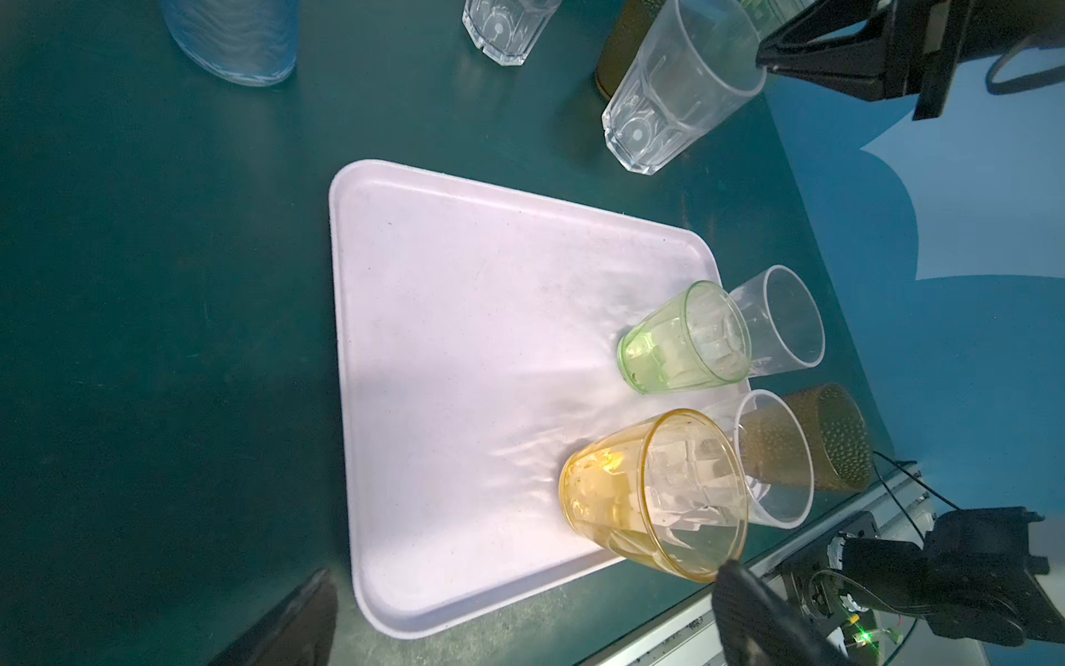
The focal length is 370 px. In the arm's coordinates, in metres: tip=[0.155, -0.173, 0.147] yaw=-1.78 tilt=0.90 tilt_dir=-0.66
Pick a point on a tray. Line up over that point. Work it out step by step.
Tray: pixel (493, 287)
Where the gripper would land: (404, 534)
Gap right in the picture ≈ 0.049 m
Gap up in the picture ≈ 0.153 m
Picture right, in the arm's axes = (cos(yaw), sin(yaw)) = (cos(-1.78), sin(-1.78)) = (-0.208, -0.978)
Picture up, in the arm's axes = (-sin(yaw), cos(yaw)) = (0.978, -0.208)
Move = gap right × picture right + gap up × picture up = 0.049 × (-0.208, -0.978) + 0.153 × (0.978, -0.208) = (0.139, -0.080) m
Target = tip + move = (0.155, -0.173) + (0.139, -0.080) = (0.294, -0.253) m
Length of the move = √(0.139² + (-0.080)²) = 0.160 m
Already lined up (within 0.02 m)? 0.160 ≥ 0.02, so no
